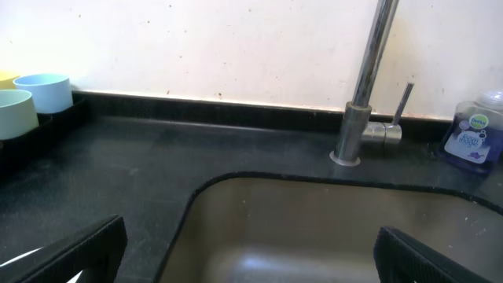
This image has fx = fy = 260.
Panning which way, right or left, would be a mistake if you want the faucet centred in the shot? left
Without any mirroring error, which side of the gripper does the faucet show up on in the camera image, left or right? right
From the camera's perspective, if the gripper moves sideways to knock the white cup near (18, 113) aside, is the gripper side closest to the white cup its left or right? left
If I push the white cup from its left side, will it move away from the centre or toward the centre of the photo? toward the centre
